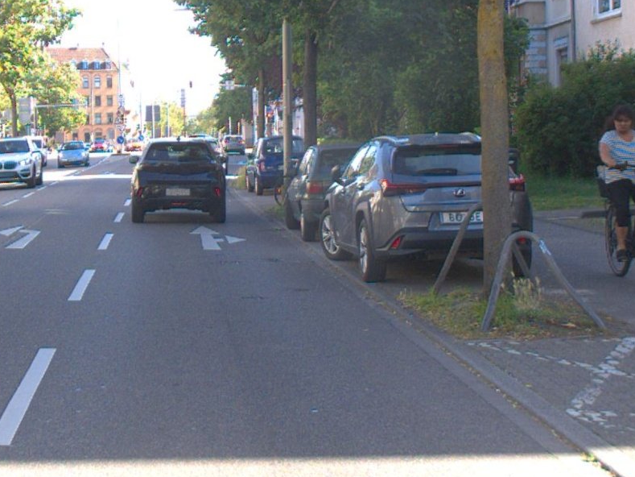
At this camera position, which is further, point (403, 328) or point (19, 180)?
point (19, 180)

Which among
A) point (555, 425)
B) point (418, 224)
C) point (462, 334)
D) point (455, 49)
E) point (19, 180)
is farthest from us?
point (19, 180)

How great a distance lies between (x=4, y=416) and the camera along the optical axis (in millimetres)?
7259

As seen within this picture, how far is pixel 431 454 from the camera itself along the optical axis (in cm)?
670

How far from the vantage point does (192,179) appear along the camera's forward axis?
23.3 metres

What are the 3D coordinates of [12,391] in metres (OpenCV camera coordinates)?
(-1.89, 0.90, 8.03)

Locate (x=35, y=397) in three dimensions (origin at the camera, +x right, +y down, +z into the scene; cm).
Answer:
(-170, 91, 779)

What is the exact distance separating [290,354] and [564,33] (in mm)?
35270

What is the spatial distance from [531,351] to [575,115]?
23.7 metres

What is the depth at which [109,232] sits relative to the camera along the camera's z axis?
21342 millimetres

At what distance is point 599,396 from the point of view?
8049 mm

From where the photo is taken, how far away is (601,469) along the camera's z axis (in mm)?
6450

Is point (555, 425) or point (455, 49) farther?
point (455, 49)

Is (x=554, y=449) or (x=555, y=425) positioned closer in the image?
(x=554, y=449)

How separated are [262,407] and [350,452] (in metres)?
1.16

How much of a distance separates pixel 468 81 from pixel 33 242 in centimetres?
995

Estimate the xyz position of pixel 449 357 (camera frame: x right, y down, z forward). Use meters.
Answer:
(0.94, 0.80, 9.55)

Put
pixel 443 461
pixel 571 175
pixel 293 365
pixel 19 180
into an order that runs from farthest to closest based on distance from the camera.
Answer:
pixel 19 180
pixel 571 175
pixel 293 365
pixel 443 461

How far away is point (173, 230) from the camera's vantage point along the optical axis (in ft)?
72.6

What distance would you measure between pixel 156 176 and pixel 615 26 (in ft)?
64.3

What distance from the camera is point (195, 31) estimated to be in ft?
141

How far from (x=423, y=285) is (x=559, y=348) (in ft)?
13.4

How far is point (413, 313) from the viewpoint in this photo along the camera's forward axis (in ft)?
38.6
